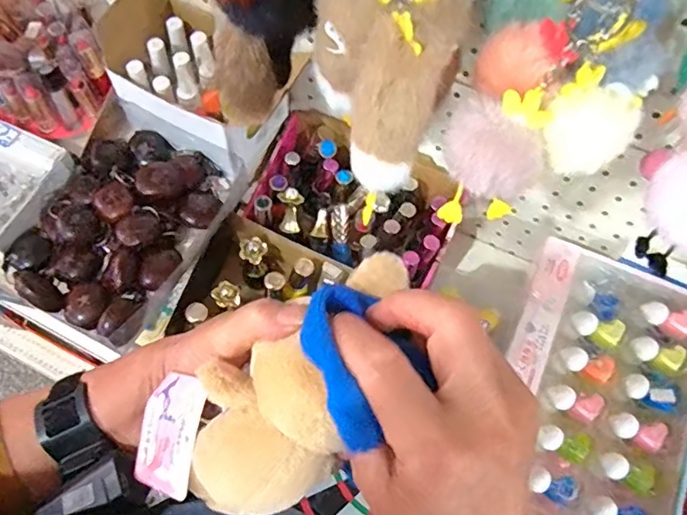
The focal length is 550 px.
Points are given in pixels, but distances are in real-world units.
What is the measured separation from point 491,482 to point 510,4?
0.295m

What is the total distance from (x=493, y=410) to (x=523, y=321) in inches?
13.44

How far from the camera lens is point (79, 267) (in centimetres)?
50.6

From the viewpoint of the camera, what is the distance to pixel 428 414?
20.2 centimetres

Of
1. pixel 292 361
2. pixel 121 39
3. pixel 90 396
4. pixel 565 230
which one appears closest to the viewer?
pixel 292 361

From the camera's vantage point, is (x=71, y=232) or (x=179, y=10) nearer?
(x=71, y=232)

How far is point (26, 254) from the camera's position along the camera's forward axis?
50.8 centimetres

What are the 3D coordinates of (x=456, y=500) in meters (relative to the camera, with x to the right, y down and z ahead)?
(0.042, 0.093, 0.203)

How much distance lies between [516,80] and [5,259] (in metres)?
0.468

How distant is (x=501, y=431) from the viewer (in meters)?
0.209

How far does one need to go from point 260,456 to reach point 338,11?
259mm

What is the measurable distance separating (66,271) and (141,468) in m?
0.279

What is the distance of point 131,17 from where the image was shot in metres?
0.541

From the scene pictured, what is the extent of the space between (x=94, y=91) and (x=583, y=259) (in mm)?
533

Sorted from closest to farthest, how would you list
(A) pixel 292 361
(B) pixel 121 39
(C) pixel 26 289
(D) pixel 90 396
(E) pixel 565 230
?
(A) pixel 292 361
(D) pixel 90 396
(C) pixel 26 289
(B) pixel 121 39
(E) pixel 565 230

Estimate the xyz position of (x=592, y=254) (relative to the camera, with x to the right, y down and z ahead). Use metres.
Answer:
(0.243, 0.002, 0.578)

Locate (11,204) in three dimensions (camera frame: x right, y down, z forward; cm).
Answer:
(-33.0, -5.1, 52.3)

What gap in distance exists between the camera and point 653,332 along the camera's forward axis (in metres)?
0.565

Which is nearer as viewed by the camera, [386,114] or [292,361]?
[292,361]

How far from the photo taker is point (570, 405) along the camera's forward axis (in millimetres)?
506

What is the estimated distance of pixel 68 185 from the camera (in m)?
0.547

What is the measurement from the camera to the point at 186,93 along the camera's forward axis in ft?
1.730

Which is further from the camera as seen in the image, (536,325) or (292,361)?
(536,325)
